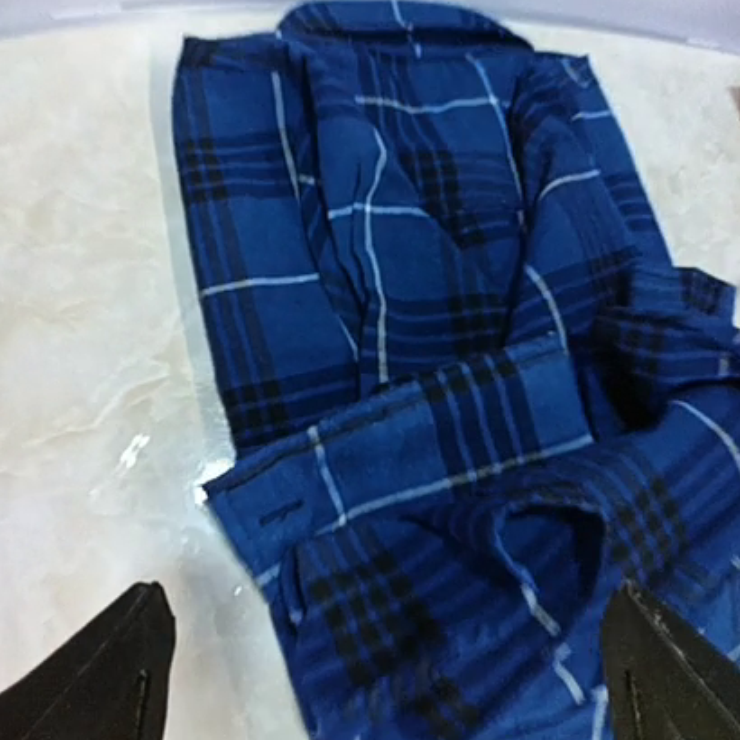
1. How far forward along the gripper's axis does the plaid cloth at (500, 414) sit relative to the gripper's fingertips? A rough figure will do.
0.13 m more.
2. By how much, and which way, is the plaid cloth at (500, 414) off to the side of the gripper? A rough figure will do.
0.04 m right or so.
